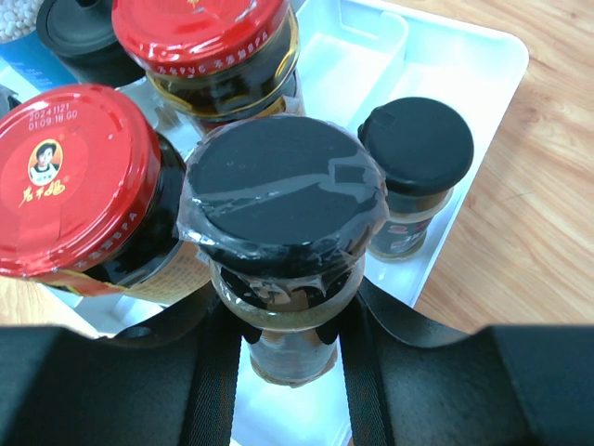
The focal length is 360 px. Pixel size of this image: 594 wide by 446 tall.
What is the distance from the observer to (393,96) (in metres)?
0.26

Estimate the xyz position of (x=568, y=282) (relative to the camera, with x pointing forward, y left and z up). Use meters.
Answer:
(0.200, -0.155, -0.035)

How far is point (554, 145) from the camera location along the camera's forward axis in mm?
229

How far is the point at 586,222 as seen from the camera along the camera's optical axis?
0.21m

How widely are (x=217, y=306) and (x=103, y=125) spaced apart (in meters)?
0.07

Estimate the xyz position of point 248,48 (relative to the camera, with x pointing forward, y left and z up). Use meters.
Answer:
(0.118, 0.015, 0.057)

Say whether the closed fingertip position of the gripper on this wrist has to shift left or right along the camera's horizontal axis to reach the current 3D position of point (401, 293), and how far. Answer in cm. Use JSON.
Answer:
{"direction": "right", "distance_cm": 6.5}

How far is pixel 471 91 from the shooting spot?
247mm

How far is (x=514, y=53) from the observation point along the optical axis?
21.1 centimetres

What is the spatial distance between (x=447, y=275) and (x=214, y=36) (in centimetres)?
17.8

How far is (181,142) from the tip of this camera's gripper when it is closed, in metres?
0.13

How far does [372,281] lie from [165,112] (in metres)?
0.16

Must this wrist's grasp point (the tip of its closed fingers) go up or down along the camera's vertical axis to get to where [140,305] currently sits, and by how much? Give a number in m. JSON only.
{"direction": "down", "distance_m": 0.033}

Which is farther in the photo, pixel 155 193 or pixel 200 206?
pixel 155 193

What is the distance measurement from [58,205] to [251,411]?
0.15m

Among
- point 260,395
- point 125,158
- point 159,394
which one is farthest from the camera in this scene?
point 260,395

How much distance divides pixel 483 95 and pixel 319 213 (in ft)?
0.76

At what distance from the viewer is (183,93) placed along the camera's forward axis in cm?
13.5

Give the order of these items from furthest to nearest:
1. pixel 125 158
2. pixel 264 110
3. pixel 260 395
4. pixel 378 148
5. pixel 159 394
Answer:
pixel 260 395 → pixel 264 110 → pixel 378 148 → pixel 125 158 → pixel 159 394

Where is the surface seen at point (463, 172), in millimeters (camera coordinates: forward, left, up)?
(123, -58, 17)

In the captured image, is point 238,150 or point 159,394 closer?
point 159,394

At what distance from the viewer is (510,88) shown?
0.684ft

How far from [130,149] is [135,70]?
0.10m

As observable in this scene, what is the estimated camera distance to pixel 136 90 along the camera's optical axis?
187mm

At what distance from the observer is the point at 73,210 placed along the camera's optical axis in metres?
0.10

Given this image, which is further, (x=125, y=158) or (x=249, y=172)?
(x=125, y=158)

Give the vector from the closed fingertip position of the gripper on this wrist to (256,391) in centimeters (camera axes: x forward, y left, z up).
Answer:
(5.4, 2.0, -7.6)
